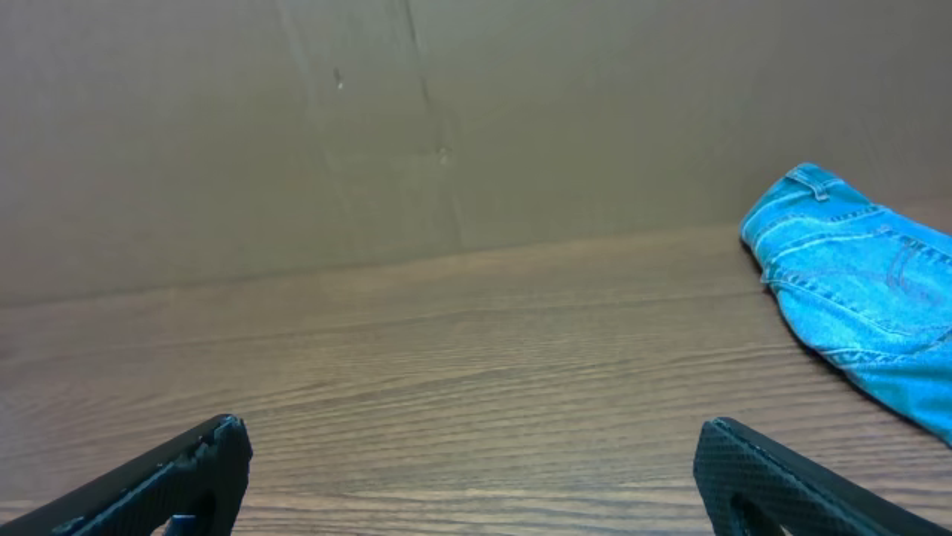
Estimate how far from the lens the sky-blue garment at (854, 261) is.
~40.4cm.
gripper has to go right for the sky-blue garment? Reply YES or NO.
YES.
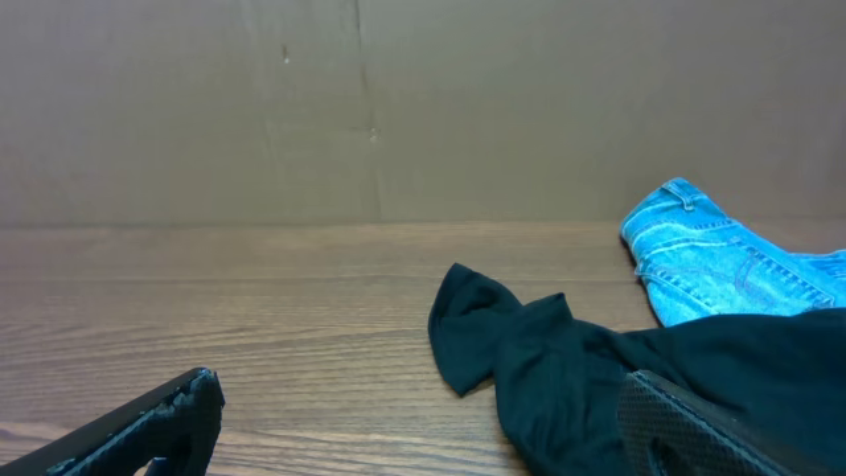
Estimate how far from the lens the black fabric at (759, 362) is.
~29.4cm.
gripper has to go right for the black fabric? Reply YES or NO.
YES.
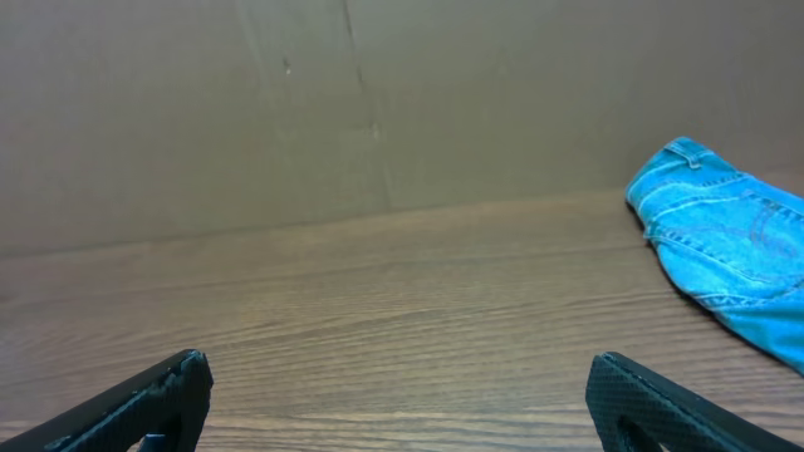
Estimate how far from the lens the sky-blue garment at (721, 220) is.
~40.1cm.
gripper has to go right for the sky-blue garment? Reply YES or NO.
YES.
